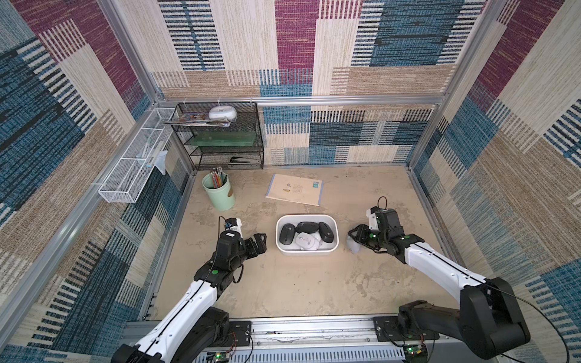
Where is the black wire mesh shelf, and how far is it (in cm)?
(238, 145), 94.9 cm
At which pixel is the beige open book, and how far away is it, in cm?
(282, 187), 112.9 cm
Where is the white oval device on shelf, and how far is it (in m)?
(229, 112), 0.896 m
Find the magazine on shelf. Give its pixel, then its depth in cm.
(198, 119), 93.4 cm
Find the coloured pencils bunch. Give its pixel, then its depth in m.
(218, 178), 0.975 m
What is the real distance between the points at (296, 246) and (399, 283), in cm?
40.7
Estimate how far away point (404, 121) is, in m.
1.073
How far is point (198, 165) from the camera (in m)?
1.136
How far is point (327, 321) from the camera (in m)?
0.789
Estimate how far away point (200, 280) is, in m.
0.571
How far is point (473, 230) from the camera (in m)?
0.853
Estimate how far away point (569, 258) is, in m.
0.555
